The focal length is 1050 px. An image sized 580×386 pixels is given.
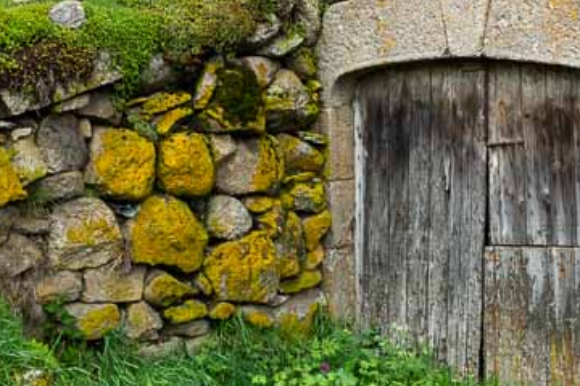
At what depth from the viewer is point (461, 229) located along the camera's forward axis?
204 inches

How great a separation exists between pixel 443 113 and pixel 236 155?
1053 mm

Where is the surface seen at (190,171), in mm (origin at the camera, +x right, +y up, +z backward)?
(-462, 101, -4924)

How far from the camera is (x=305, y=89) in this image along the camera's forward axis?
17.6 feet

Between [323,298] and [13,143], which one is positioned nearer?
[13,143]

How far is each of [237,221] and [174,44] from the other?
89 centimetres

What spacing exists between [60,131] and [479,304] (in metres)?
2.17

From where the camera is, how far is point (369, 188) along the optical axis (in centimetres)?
553

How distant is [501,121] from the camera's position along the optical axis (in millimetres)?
5025

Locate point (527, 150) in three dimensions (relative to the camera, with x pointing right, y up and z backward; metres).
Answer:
(1.14, 0.20, -4.97)

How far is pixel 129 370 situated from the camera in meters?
4.70

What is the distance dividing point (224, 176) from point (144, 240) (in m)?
0.54

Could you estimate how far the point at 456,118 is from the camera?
16.9 ft

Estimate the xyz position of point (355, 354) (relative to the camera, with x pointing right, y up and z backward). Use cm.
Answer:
(32, -81, -520)

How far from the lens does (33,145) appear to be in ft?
14.9

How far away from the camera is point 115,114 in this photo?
15.7 ft

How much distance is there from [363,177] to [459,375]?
1.15 metres

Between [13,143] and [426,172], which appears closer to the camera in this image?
[13,143]

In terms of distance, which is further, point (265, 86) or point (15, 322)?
point (265, 86)

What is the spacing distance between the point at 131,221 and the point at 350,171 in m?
1.30

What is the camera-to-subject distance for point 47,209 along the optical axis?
460cm
